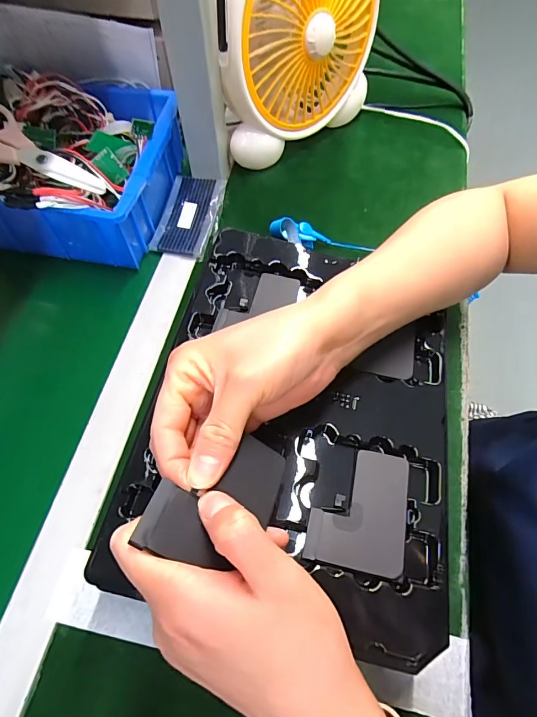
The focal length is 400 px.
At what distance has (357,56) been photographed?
0.490 m

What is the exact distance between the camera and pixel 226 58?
384 millimetres

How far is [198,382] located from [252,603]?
0.363 feet

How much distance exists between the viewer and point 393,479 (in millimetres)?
268

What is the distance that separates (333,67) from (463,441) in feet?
1.451

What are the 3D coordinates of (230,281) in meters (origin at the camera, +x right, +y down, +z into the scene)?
(-0.034, -0.067, 0.353)

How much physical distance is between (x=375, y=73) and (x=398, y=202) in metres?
0.224

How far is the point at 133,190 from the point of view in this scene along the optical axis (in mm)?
389

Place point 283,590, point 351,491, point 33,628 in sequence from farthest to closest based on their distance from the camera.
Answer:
1. point 33,628
2. point 351,491
3. point 283,590

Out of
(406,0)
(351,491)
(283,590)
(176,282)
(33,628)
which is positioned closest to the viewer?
(283,590)

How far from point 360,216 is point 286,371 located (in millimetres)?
340

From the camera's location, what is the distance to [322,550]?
0.245 m

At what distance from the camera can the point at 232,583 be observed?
17.0 cm

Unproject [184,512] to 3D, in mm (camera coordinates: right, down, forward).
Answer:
(-40, 72, 186)

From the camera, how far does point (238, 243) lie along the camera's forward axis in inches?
14.03

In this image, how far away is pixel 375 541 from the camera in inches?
9.67

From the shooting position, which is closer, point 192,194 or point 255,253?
point 255,253

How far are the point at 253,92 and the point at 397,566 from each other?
0.465 meters

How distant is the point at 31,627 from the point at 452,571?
32.0cm

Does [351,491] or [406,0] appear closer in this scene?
[351,491]

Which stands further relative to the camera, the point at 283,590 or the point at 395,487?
the point at 395,487

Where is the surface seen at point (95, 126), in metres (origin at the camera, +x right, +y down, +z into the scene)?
(-0.196, -0.263, 0.456)

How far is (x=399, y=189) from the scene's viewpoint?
1.660 feet
